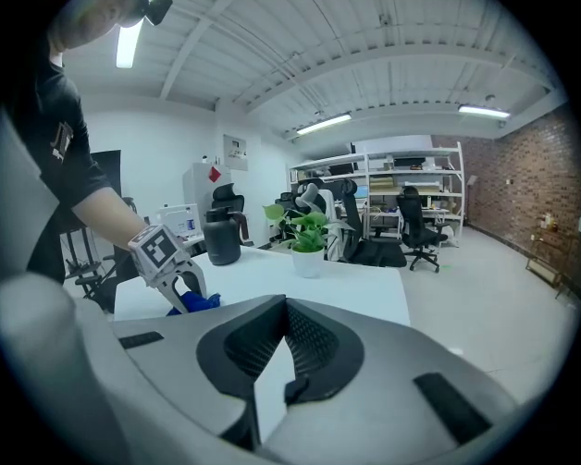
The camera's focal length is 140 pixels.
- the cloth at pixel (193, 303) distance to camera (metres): 0.241
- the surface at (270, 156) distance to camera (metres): 2.994
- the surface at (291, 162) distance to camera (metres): 3.649
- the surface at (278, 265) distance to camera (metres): 0.487
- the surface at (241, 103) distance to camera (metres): 1.933
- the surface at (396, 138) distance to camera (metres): 2.852
